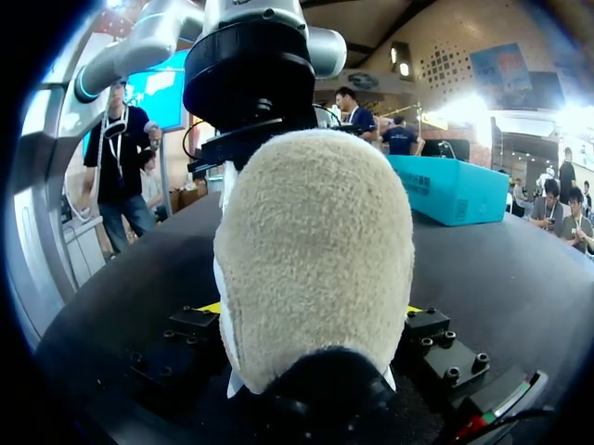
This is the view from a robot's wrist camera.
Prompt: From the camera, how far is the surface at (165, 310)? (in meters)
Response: 0.135 m

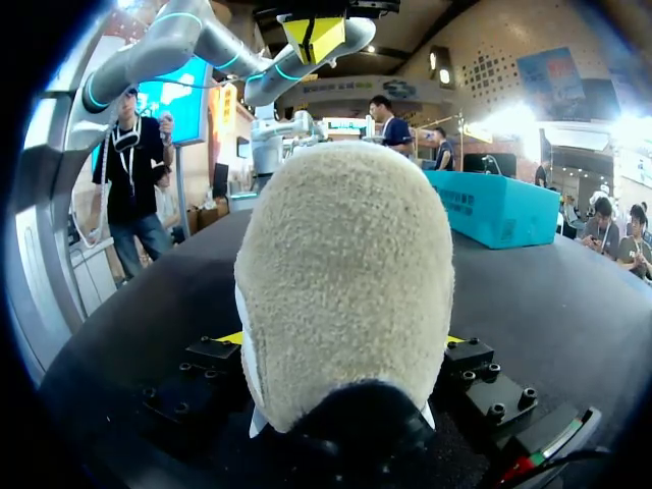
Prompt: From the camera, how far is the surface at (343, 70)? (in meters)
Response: 4.871 m

